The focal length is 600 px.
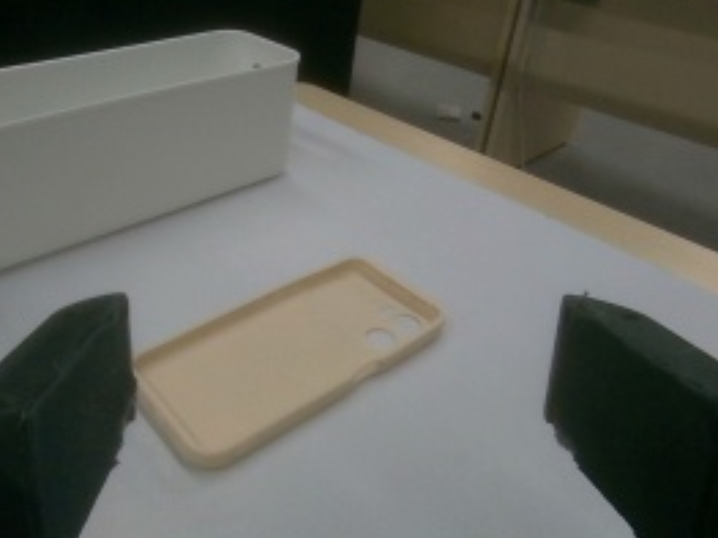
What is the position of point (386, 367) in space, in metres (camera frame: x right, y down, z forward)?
(0.013, 0.051, 0.312)

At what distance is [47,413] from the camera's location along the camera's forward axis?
0.062m

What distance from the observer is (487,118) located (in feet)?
5.577

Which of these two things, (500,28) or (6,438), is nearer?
(6,438)

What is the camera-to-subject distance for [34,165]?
321 millimetres

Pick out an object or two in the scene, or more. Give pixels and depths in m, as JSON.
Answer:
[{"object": "case", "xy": [290, 353], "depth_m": 0.315}]

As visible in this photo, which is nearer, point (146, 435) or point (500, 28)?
point (146, 435)

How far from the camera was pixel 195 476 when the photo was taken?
0.811ft

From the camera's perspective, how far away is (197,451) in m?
0.249

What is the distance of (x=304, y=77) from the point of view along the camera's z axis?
1.251 metres

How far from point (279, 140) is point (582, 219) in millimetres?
250

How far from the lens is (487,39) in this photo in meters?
1.598

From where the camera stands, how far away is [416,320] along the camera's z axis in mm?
349

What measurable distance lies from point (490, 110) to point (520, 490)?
1540 mm

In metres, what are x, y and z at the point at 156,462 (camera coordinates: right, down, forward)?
(-0.089, 0.086, 0.251)

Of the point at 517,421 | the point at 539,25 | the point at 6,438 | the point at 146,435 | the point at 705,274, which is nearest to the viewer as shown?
the point at 6,438

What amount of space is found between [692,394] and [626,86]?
61.41 inches

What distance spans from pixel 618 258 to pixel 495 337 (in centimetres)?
13.4
